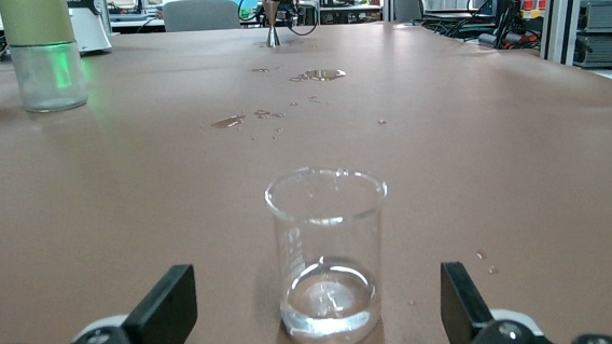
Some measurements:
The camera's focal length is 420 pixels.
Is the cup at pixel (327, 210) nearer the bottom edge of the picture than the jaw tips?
no
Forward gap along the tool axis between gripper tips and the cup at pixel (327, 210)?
4.3 inches
